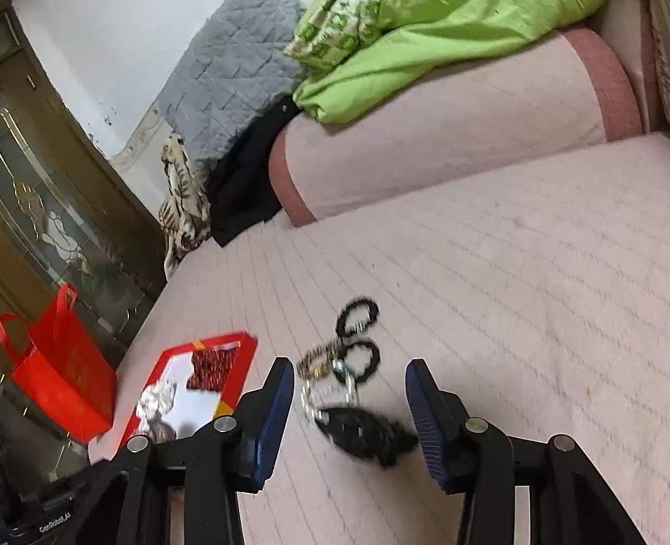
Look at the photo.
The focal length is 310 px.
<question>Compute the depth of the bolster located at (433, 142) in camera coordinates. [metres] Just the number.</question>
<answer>0.478</answer>
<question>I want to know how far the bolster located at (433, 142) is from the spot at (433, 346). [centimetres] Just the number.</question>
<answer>36.4</answer>
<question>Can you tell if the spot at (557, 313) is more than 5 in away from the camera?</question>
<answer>yes</answer>
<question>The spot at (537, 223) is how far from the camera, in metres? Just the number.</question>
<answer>0.306</answer>
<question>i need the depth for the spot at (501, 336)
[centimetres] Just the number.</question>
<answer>24.6</answer>
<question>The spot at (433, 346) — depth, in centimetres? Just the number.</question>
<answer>28.4</answer>
